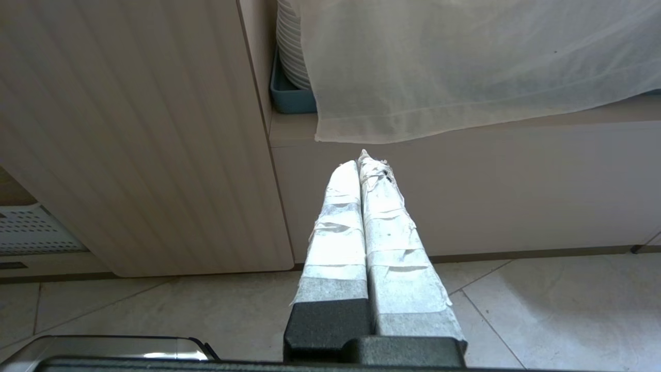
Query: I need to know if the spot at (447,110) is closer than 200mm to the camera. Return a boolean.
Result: false
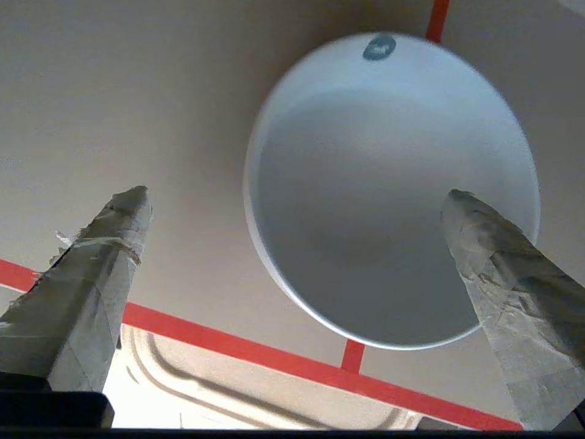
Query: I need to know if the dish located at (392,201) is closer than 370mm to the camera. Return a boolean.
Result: true
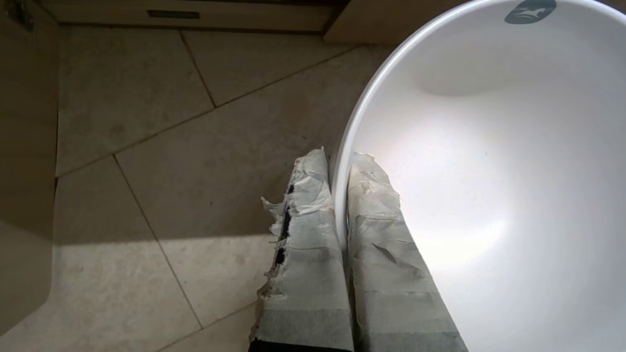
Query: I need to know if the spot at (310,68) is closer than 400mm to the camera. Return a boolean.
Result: false
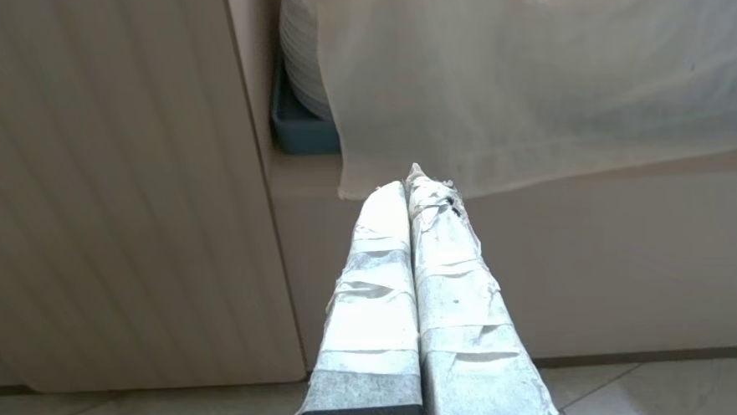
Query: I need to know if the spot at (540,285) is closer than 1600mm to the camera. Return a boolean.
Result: true
